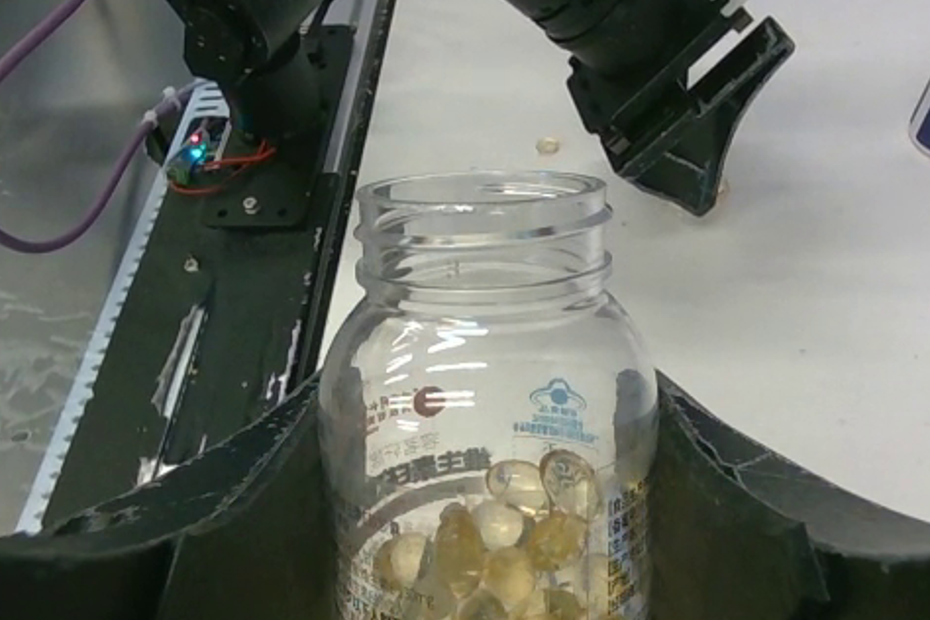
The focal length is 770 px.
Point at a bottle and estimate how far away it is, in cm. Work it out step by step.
Location: (489, 385)
Endpoints: (324, 465), (650, 465)
Span in pixels = 650 - 324 = 326 px
True span ~ 4.6 cm
Distance = focal length * true span / span in pixels = 770 * 4.6 / 326 = 10.9 cm
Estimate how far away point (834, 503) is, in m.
0.08
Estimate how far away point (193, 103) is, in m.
0.56
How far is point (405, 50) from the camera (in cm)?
58.1
